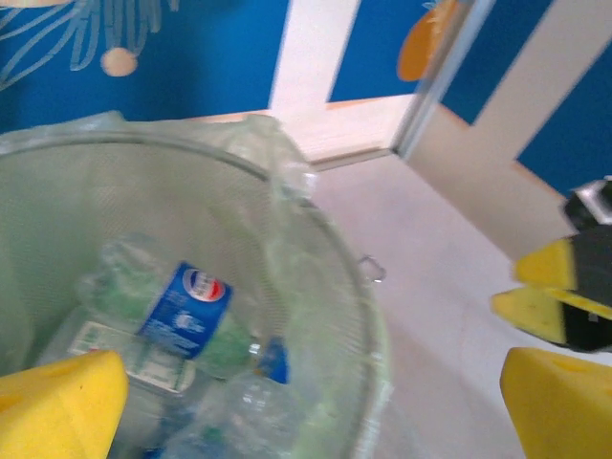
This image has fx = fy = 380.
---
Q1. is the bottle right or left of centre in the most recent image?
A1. left

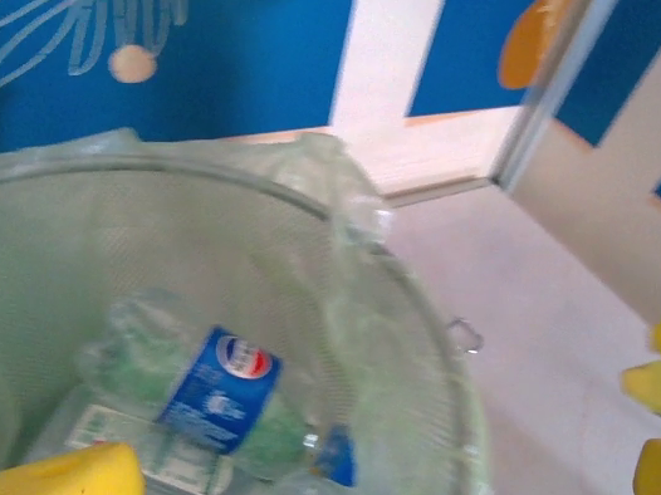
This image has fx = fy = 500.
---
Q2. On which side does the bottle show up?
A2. left

